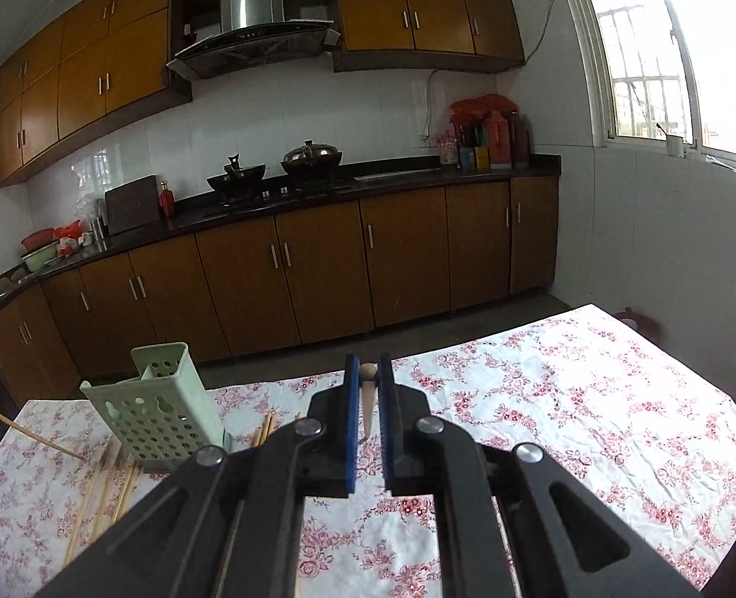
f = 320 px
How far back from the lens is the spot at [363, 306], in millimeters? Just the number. 1573
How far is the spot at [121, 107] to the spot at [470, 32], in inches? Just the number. 76.4
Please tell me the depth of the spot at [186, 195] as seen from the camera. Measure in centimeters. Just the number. 165.3
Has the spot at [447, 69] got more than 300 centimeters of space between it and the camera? No
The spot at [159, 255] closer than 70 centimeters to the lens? No
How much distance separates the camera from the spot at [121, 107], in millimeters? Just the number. 1059
